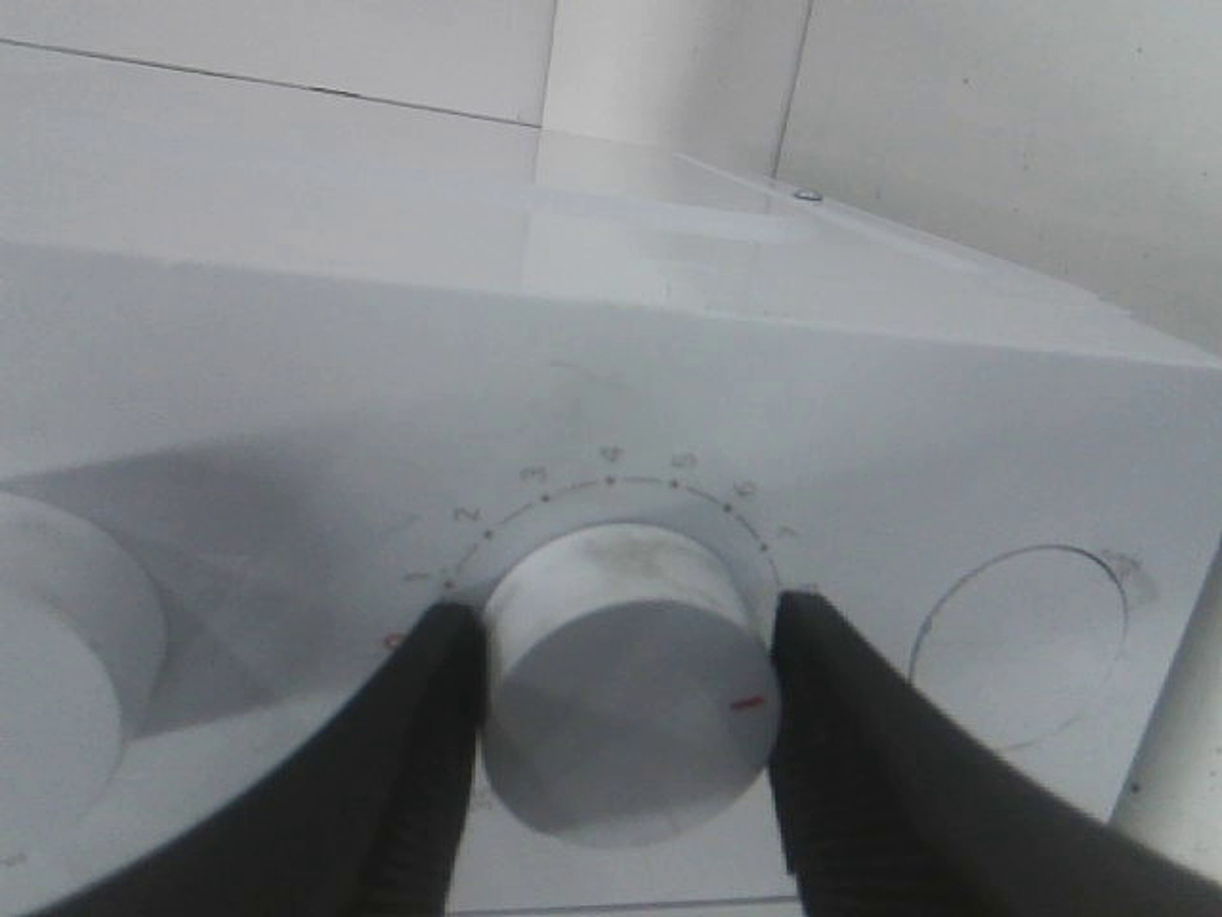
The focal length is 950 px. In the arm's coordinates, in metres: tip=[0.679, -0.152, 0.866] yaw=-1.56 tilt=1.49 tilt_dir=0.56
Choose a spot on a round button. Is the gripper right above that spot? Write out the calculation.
Round button: at (1011, 640)
Spot straight below the gripper: (613, 672)
Gap right in the picture ≈ -0.001 m
Gap up in the picture ≈ 0.009 m
Picture right, in the arm's axes = (cos(yaw), sin(yaw)) = (cos(-1.56), sin(-1.56)) = (0.011, -1.000)
Picture up, in the arm's axes = (-sin(yaw), cos(yaw)) = (1.000, 0.011)
Move = gap right * picture right + gap up * picture up = -0.001 * (0.011, -1.000) + 0.009 * (1.000, 0.011) = (0.009, 0.001) m
New position = tip + move = (0.679, -0.152) + (0.009, 0.001) = (0.688, -0.151) m
Length of the move = sqrt(0.009^2 + 0.001^2) = 0.009 m
Lined up (within 0.02 m)? 0.009 < 0.02, so yes
